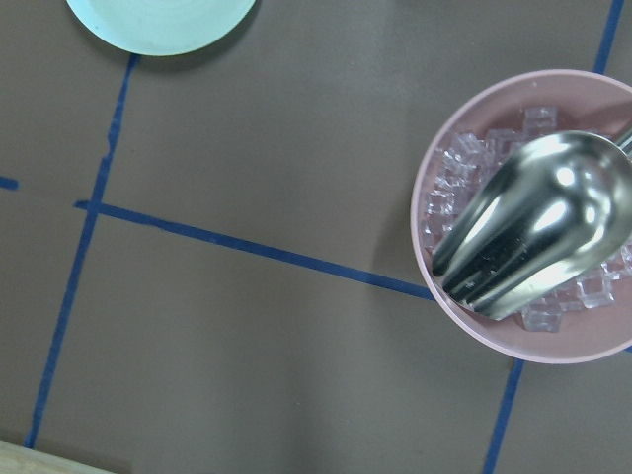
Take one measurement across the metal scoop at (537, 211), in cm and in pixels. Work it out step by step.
Physical size: about 9.6 cm
Edges: (508, 159), (574, 276)
Apparent size = sqrt((574 - 508)^2 + (276 - 159)^2) = 134 px
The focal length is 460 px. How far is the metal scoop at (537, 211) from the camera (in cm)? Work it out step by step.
Distance = focal length * physical size / apparent size = 460 * 9.6 / 134 = 33.0 cm
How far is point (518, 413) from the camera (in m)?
0.407
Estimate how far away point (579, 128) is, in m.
0.363
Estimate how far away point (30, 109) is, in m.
0.413
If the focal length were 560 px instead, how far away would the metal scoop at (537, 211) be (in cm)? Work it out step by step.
Distance = focal length * physical size / apparent size = 560 * 9.6 / 134 = 40.1 cm
